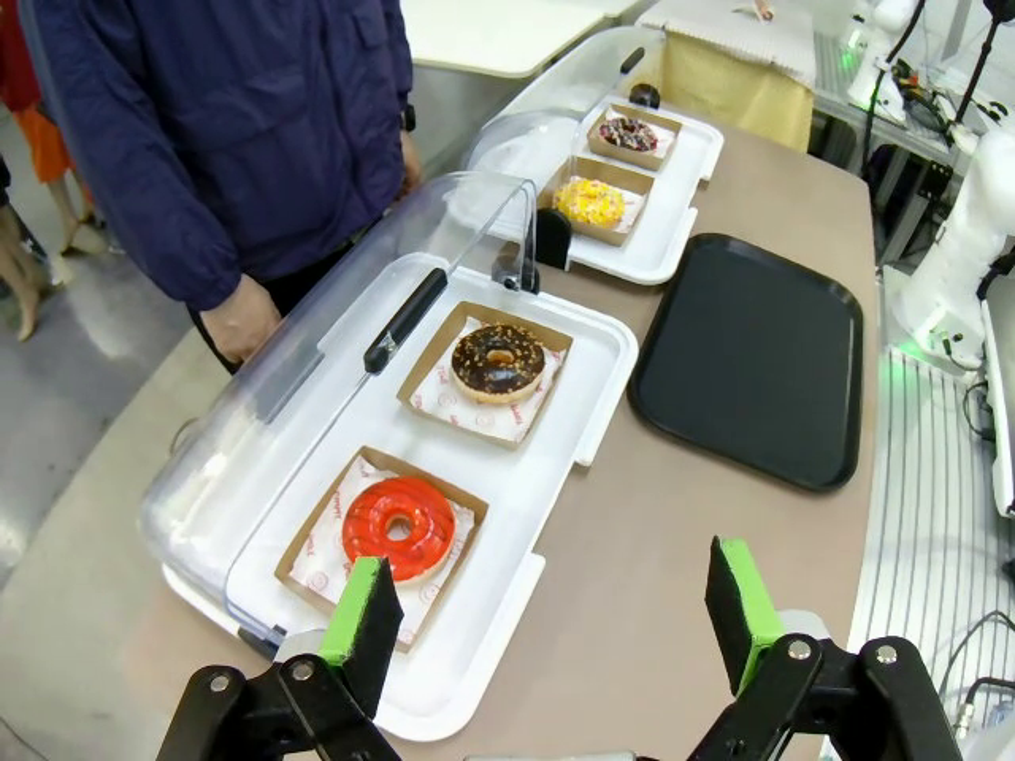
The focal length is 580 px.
(1) Which of the red donut at pixel column 409, row 503 or the chocolate donut at pixel column 498, row 360 has the larger y coordinate if y increases upward in the image?
Solution: the chocolate donut
(2) Sweeping your gaze down the frame from its upper edge, which would you notice first, the chocolate donut at pixel column 498, row 360 or the red donut at pixel column 409, row 503?
Solution: the chocolate donut
(3) The black tray at pixel column 749, row 371 sits toward which compass direction, west or east, if this photo was taken with the camera level and looking north?
Solution: east
